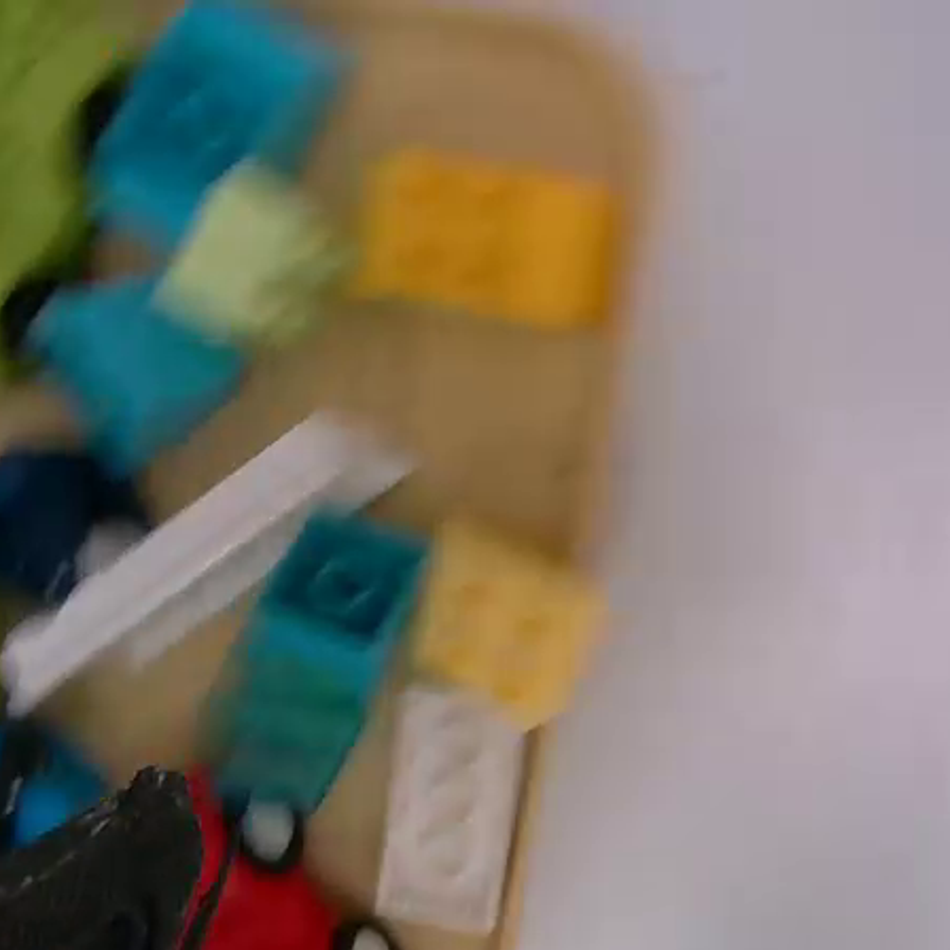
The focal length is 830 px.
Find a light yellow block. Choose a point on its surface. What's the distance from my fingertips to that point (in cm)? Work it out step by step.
Where the fingertips would meet: pixel (597, 817), depth: about 9.5 cm
Light yellow block: pixel (507, 620), depth: about 19.3 cm
Forward = object depth - fingertip depth = 19.3 - 9.5 = 9.8 cm
Right of the fingertips: about -2.0 cm
Down from the fingertips: about -1.0 cm
Total distance = sqrt(forward^2 + right^2 + down^2) = sqrt(9.8^2 + (-2.0)^2 + (-1.0)^2) = 10.1 cm
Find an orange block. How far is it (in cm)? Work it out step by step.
Pixel: (486, 238)
Edges: (363, 215), (619, 262)
Apparent size = sqrt((619 - 363)^2 + (262 - 215)^2) = 260 px
Physical size: about 6.2 cm
Depth = focal length * physical size / apparent size = 830 * 6.2 / 260 = 19.8 cm
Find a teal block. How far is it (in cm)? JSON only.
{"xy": [346, 575], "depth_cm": 20.4}
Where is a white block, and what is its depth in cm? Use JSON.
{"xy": [452, 806], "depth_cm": 21.7}
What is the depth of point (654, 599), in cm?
22.0
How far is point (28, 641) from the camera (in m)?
0.193
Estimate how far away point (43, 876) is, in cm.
6.9
